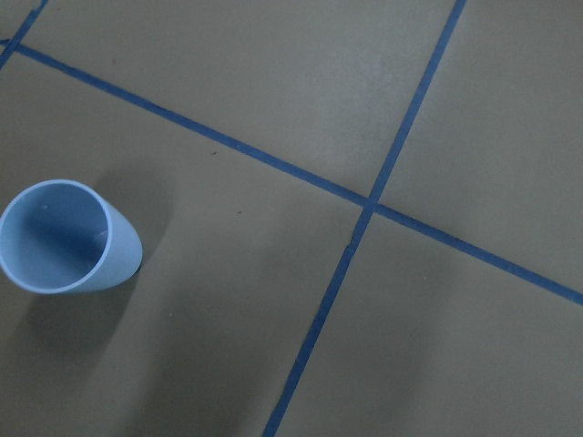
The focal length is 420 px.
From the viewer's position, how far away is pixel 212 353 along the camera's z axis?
37.1cm

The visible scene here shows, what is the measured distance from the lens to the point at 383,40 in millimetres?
442

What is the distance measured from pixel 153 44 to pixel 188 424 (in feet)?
1.207

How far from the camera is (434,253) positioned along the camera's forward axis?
0.395 m

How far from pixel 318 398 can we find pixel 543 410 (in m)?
0.198

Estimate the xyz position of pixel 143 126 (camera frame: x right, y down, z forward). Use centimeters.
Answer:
(-14.7, -9.0, 41.4)

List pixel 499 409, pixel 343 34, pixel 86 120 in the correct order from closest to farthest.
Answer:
pixel 499 409, pixel 86 120, pixel 343 34

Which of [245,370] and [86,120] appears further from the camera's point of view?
[86,120]

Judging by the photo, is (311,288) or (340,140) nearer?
(311,288)

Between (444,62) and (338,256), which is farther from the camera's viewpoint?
(444,62)

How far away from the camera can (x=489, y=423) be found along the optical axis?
0.364 metres

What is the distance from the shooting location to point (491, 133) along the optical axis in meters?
0.422

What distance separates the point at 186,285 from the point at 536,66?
0.418m

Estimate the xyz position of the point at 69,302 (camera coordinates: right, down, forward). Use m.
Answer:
(-0.200, 0.077, 0.377)

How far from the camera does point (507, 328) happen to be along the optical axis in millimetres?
381

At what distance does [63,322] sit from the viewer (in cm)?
37.3

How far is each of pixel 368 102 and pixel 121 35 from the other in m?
0.264

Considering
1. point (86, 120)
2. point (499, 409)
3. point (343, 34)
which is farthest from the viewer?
point (343, 34)

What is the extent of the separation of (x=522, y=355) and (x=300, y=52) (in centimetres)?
36.0

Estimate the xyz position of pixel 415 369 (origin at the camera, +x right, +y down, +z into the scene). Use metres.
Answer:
(0.109, 0.135, 0.372)

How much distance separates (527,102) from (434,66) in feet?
0.334

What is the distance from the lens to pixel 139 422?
35.7cm

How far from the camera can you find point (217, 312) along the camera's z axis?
378 mm
